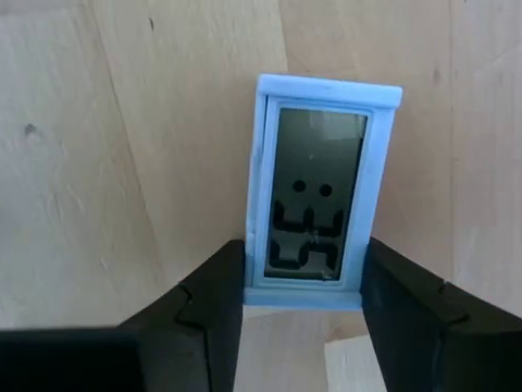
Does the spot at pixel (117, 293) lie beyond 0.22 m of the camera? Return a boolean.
False
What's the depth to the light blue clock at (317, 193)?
0.092 m.
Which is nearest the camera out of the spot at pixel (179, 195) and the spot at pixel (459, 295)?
The spot at pixel (459, 295).
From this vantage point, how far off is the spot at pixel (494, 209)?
0.109 m.
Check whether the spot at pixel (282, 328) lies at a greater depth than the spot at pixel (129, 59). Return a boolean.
True
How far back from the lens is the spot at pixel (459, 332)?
0.055 m.
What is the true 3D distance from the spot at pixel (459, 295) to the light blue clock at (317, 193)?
0.040 m.
